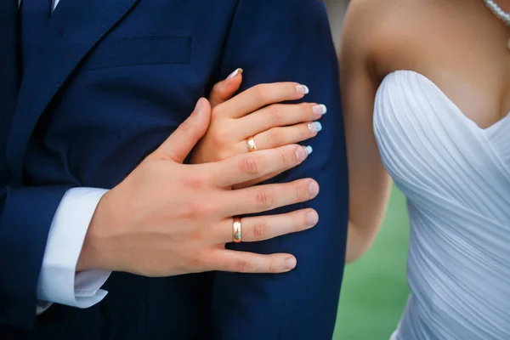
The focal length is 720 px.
From where the picture was taken, the white dress shirt cuff is about 0.603 m away.
The segment joining the suit jacket pocket at <140, 52> and the white dress shirt cuff at <69, 254> has a length of 0.180 m.
The photo places the suit jacket pocket at a depth of 0.595 m.
The surface at <82, 172> lies at roughly 0.630 m from the camera.
The distance between the lens and the surface at <484, 233> is 0.671 m.
By my estimate, the surface at <278, 218> is 0.606 m from the camera.
The segment joining the surface at <82, 172> and the surface at <383, 3> has a length of 0.359 m.
